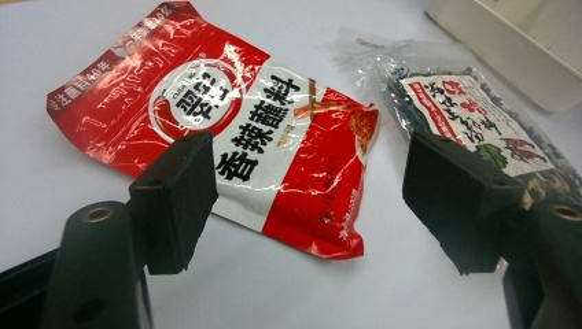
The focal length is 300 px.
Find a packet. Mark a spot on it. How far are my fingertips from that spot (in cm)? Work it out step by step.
Where the fingertips would meet: at (304, 151), depth ≈ 10.8 cm
Packet: at (180, 81), depth ≈ 23.2 cm
Forward = object depth − fingertip depth = 23.2 − 10.8 = 12.4 cm
Right of the fingertips ≈ -9.1 cm
Down from the fingertips ≈ -6.0 cm
Distance = √(forward² + right² + down²) = √(12.4² + (-9.1)² + (-6.0)²) = 16.5 cm
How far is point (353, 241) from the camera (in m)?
0.191
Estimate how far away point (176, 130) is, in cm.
21.2
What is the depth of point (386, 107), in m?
0.264
